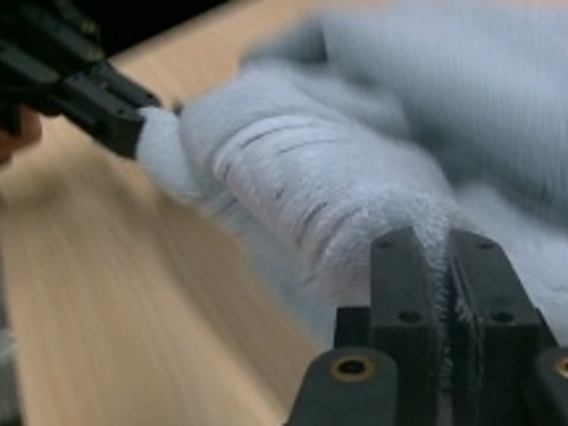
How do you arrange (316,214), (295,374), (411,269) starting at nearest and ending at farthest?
(411,269), (316,214), (295,374)

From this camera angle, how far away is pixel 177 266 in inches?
11.55

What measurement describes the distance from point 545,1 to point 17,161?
388mm

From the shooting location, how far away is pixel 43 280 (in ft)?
1.062

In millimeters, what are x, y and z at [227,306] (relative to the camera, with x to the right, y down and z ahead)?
(-24, 42, 260)

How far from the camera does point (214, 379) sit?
23.1cm

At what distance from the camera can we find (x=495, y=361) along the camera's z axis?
71 mm

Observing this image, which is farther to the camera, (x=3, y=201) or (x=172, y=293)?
(x=3, y=201)

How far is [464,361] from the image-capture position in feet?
0.250

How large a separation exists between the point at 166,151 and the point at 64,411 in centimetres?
11.4

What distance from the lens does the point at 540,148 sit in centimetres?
20.6

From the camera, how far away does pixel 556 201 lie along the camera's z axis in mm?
202

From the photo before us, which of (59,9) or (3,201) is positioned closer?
(59,9)

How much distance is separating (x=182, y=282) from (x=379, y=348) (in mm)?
216

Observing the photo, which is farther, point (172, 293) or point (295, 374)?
point (172, 293)

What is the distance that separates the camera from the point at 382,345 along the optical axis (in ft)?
0.246

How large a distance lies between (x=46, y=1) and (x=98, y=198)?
4.54 inches

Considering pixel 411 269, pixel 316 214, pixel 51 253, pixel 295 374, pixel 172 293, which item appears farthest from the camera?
pixel 51 253

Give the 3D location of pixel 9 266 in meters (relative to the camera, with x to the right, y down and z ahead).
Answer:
(-0.150, 0.031, 0.345)

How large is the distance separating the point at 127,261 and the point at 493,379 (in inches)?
10.27

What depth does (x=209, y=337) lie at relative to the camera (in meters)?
0.249

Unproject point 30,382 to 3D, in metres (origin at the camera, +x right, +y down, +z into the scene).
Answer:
(-0.109, 0.074, 0.267)

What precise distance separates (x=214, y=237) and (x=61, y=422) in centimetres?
10.6
